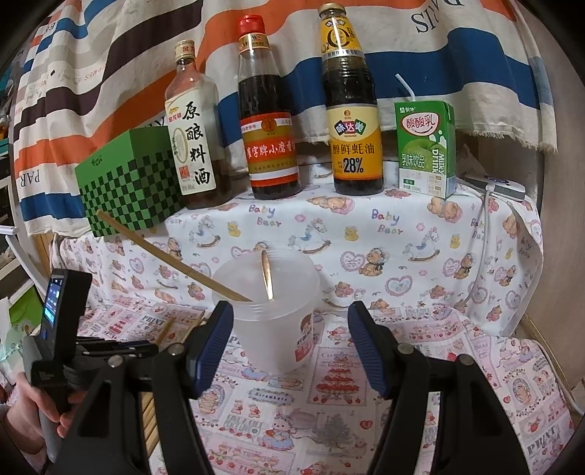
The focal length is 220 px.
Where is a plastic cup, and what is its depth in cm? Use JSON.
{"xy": [273, 330], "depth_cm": 17.0}
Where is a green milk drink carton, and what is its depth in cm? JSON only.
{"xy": [425, 124], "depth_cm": 18.1}
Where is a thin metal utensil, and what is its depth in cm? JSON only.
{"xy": [265, 254], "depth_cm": 23.6}
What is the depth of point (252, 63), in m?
0.197
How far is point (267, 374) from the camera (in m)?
0.205
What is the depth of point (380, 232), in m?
0.225
